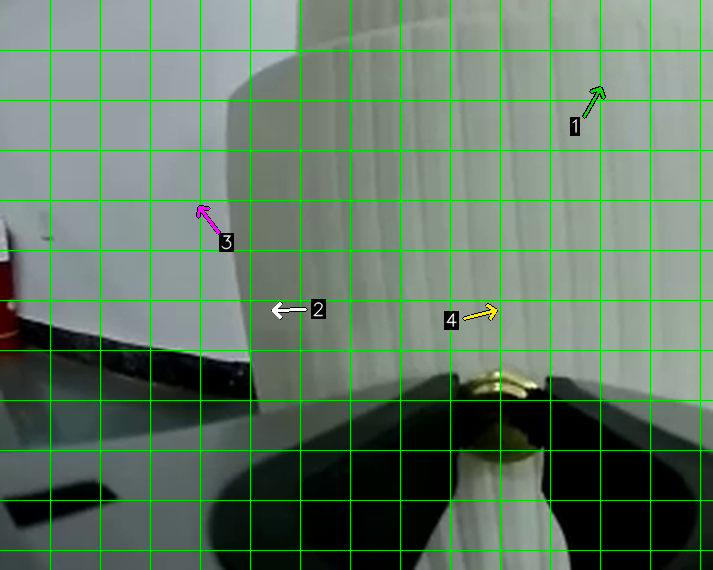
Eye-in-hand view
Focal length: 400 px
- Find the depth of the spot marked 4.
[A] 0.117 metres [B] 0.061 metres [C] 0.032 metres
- A
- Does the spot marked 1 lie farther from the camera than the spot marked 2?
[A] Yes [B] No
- B
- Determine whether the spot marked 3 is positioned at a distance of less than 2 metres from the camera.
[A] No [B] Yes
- B
